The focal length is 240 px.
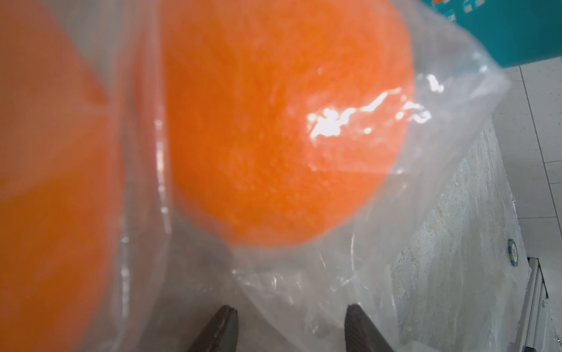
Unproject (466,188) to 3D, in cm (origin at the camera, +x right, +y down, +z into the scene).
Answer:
(22.9, 1.5, 28.4)

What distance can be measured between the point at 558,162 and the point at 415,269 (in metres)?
0.450

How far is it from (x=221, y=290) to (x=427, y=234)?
18.9 cm

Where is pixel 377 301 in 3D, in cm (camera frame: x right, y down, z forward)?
(6.6, 7.9, 15.9)

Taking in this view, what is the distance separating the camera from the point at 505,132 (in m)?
0.439

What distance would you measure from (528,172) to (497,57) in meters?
0.475

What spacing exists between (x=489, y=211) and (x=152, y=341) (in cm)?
42.0

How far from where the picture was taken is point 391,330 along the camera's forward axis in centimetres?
15.9

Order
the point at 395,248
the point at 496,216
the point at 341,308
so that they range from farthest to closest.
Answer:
the point at 496,216, the point at 395,248, the point at 341,308

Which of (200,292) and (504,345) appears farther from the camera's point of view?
(504,345)

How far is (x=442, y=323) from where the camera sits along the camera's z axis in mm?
203

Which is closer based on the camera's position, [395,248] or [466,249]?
[395,248]

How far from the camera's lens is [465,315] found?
0.233 metres

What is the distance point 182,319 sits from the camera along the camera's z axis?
0.096 metres

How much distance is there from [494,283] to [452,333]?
14.8 centimetres

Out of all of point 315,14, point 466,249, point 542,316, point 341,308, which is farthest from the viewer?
point 542,316

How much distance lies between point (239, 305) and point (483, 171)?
15.75 inches

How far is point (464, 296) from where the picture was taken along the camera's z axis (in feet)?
0.783

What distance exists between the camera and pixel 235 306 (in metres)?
0.107

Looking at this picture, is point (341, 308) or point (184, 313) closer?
point (184, 313)

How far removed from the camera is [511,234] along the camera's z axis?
1.253 feet

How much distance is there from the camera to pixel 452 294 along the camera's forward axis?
22.2 cm

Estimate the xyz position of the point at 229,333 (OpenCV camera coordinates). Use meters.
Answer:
(-0.017, 0.050, 0.083)
